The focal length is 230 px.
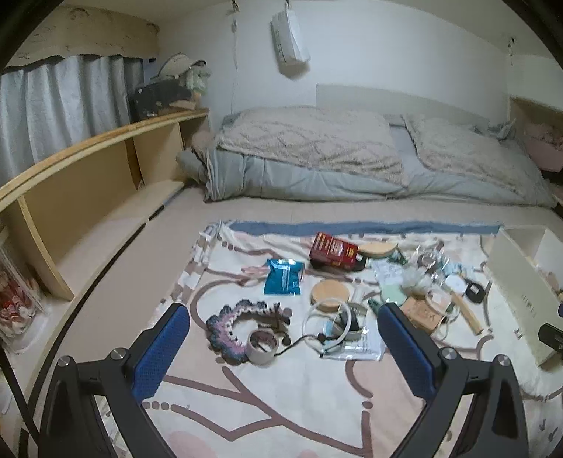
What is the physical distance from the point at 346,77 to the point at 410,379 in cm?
122.4

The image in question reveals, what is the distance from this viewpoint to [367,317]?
1.097 ft

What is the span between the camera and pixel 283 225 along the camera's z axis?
1.879 ft

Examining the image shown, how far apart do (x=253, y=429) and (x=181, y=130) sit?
1.24 m

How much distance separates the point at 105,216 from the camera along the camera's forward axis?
2.170 ft

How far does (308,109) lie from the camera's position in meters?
0.92

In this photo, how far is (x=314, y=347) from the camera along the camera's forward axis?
297 millimetres

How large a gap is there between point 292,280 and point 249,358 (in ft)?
0.54

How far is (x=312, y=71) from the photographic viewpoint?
36.39 inches

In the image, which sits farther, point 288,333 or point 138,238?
point 138,238

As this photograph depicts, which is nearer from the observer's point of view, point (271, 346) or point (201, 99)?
point (271, 346)

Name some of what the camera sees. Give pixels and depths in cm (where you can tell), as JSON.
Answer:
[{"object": "blue packet", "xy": [283, 277], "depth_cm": 39.2}, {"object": "red box", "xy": [333, 250], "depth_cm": 42.7}, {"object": "tape roll", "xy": [262, 345]}, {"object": "round wooden lid", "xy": [329, 292], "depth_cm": 37.7}]

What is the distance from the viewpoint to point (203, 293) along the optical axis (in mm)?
374

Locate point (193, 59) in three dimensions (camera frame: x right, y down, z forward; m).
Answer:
(-0.470, -0.923, 0.899)

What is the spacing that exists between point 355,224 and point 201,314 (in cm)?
40.6

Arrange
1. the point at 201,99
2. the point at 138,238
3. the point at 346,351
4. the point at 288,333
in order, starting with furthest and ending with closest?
the point at 201,99 → the point at 138,238 → the point at 288,333 → the point at 346,351

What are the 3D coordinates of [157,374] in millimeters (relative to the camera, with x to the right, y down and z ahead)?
(-50, 57, 67)

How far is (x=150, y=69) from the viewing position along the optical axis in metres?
0.88
